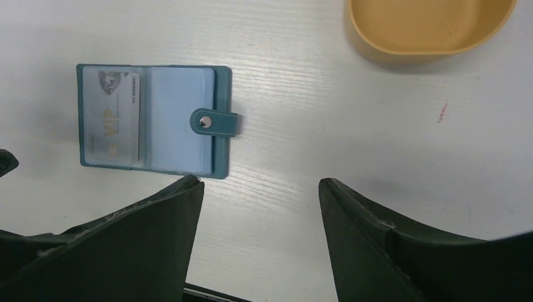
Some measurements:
Prompt: Name the horizontal side of the blue card holder at pixel <158, 122>, as seen in the picture, where the gripper is. Answer in JSON.
Response: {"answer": "right"}

Prompt: fingertips to the right of the credit card? Answer in JSON.
Response: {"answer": true}

